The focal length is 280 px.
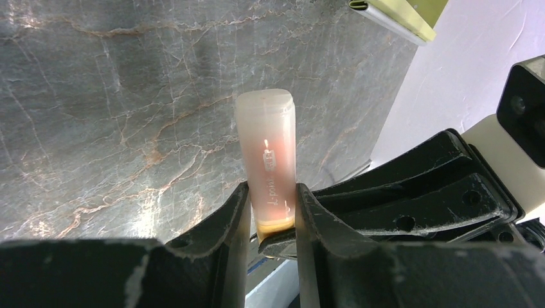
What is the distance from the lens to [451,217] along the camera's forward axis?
13.4cm

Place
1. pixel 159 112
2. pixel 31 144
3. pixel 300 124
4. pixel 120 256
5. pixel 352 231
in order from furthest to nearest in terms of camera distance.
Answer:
pixel 300 124
pixel 159 112
pixel 31 144
pixel 352 231
pixel 120 256

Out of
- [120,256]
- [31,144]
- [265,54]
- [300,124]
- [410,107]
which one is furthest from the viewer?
[410,107]

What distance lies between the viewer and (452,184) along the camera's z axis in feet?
0.461

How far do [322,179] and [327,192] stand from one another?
1.013 ft

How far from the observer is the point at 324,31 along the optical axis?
25.8 cm

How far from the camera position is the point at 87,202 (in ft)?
0.468

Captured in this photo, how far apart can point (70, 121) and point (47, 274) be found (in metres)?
0.113

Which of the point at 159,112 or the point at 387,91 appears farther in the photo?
the point at 387,91

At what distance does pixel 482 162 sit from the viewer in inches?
5.86

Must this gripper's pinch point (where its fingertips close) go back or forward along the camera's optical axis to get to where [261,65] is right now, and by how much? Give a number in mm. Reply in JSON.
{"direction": "forward", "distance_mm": 58}

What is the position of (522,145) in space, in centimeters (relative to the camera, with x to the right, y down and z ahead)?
(12.7, -0.5, 14.2)

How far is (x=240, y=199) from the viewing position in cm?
11.5

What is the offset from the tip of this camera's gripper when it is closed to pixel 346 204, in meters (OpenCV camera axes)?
(0.042, 0.010, 0.010)

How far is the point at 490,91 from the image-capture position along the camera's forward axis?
59.3 cm

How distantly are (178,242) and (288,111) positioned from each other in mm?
60

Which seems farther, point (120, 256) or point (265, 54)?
point (265, 54)

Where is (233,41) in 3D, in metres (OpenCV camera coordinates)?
(-0.027, -0.072, 0.174)

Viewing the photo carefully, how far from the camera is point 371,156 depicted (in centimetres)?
75.1

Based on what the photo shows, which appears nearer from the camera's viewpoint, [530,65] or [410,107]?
[530,65]

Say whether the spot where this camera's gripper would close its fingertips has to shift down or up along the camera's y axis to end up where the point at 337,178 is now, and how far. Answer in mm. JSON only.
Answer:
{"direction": "down", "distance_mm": 28}

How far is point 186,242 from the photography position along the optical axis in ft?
0.244

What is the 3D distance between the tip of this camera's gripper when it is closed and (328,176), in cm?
35.0

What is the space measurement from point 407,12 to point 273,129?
0.170m

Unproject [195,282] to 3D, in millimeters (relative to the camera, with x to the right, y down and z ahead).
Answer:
(-14, 23, 49)

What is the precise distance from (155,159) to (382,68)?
41.7 centimetres

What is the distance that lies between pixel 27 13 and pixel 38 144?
5.0 centimetres
